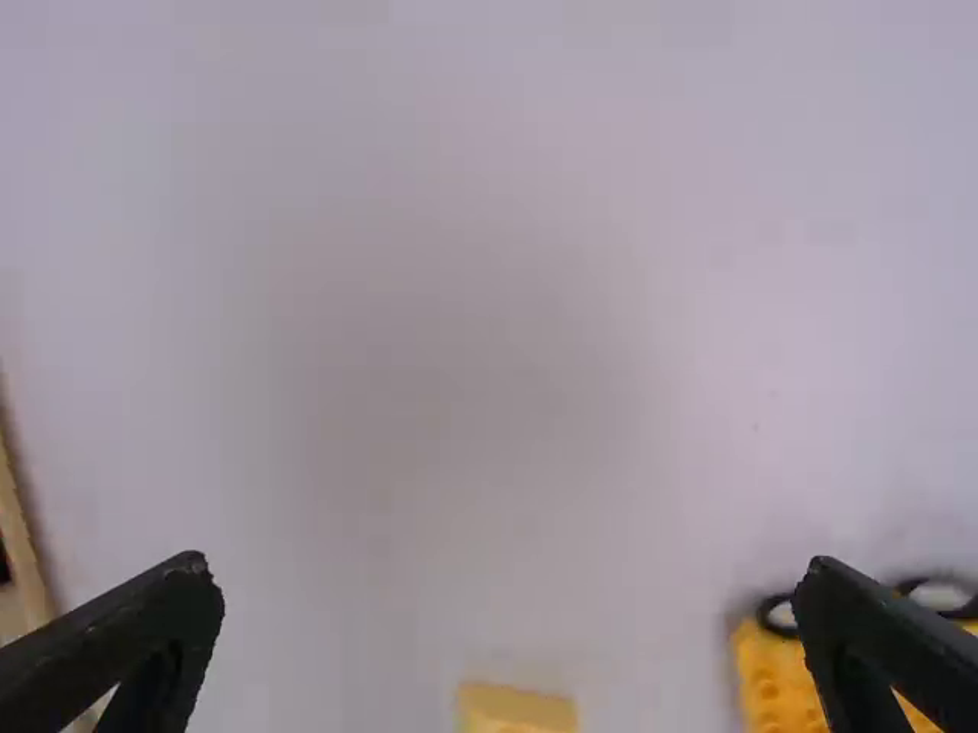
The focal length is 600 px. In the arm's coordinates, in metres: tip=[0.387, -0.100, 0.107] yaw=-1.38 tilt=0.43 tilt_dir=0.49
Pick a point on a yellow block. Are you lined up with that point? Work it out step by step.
Yellow block: at (491, 709)
Going straight down, the gripper lands at: (551, 447)
Offset right in the picture ~ -0.023 m
Offset up in the picture ~ -0.104 m
Picture right, in the arm's axes = (cos(yaw), sin(yaw)) = (cos(-1.38), sin(-1.38)) = (0.190, -0.982)
Picture up, in the arm's axes = (-sin(yaw), cos(yaw)) = (0.982, 0.190)
Move = offset right * picture right + offset up * picture up = -0.023 * (0.190, -0.982) + (-0.104) * (0.982, 0.190) = (-0.106, 0.003) m
Goal = tip + move = (0.387, -0.100) + (-0.106, 0.003) = (0.281, -0.097) m
Distance to move = sqrt((-0.106)**2 + 0.003**2) = 0.106 m
Lined up (within 0.02 m)? 0.106 >= 0.02, so no
